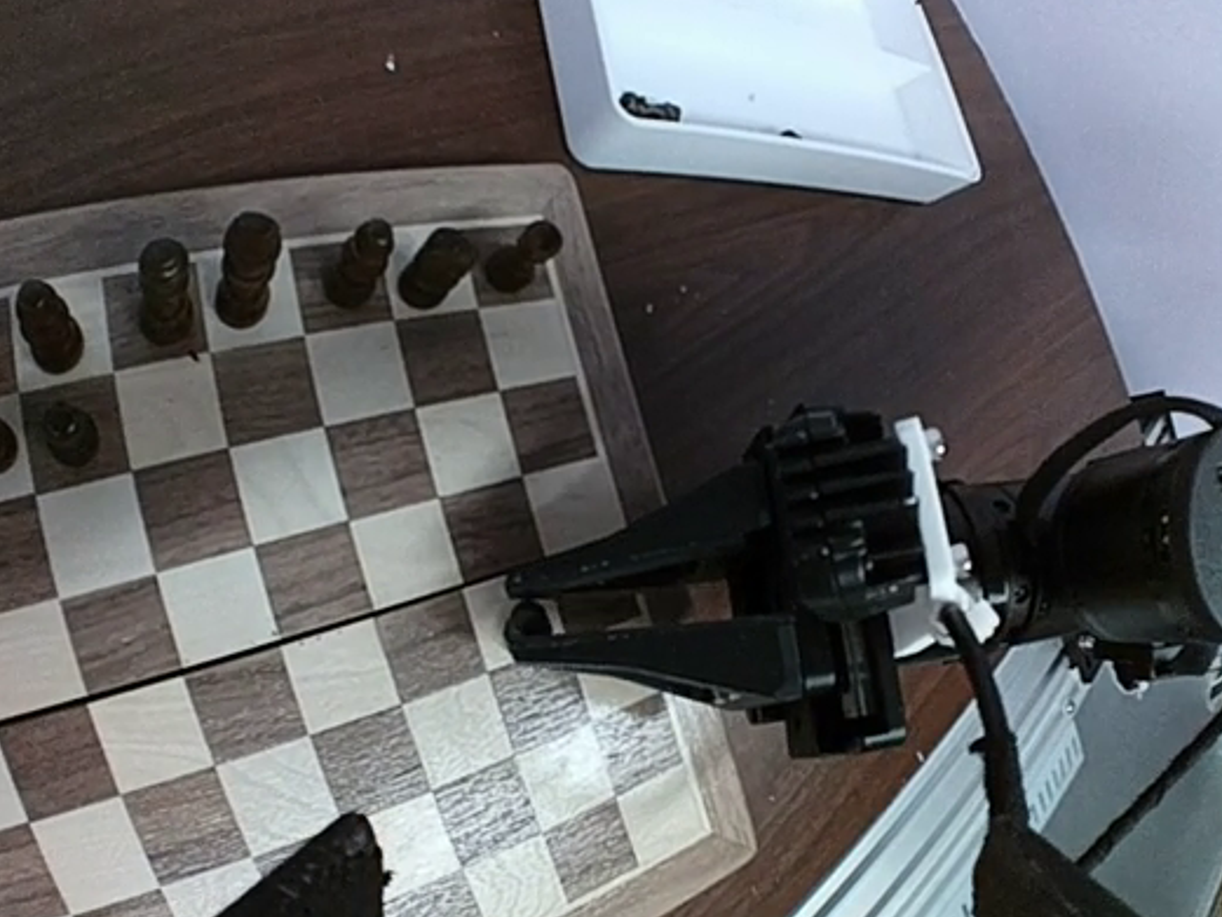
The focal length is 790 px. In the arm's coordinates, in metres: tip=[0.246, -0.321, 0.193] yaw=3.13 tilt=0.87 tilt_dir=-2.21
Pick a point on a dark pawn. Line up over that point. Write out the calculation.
Dark pawn: at (446, 259)
Spot straight below the gripper: (387, 733)
Offset right in the image ≈ -0.003 m
Offset up in the image ≈ 0.139 m
Image right, in the arm's axes = (cos(yaw), sin(yaw)) = (cos(3.13), sin(3.13)) = (-1.000, 0.012)
Image up, in the arm's axes = (-sin(yaw), cos(yaw)) = (-0.012, -1.000)
Move = offset right × image right + offset up × image up = -0.003 × (-1.000, 0.012) + 0.139 × (-0.012, -1.000) = (0.001, -0.139) m
Target = tip + move = (0.246, -0.321) + (0.001, -0.139) = (0.247, -0.460) m
Length of the move = √(0.001² + (-0.139)²) = 0.139 m
Lined up before moving (within 0.02 m)? 0.139 ≥ 0.02, so no
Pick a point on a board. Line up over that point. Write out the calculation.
Board: at (186, 648)
Spot straight below the gripper: (387, 733)
Offset right in the image ≈ -0.062 m
Offset up in the image ≈ 0.022 m
Image right, in the arm's axes = (cos(yaw), sin(yaw)) = (cos(3.13), sin(3.13)) = (-1.000, 0.012)
Image up, in the arm's axes = (-sin(yaw), cos(yaw)) = (-0.012, -1.000)
Move = offset right × image right + offset up × image up = -0.062 × (-1.000, 0.012) + 0.022 × (-0.012, -1.000) = (0.062, -0.023) m
Target = tip + move = (0.246, -0.321) + (0.062, -0.023) = (0.308, -0.344) m
Length of the move = √(0.062² + (-0.023)²) = 0.066 m
Lined up before moving (within 0.02 m)? 0.066 ≥ 0.02, so no
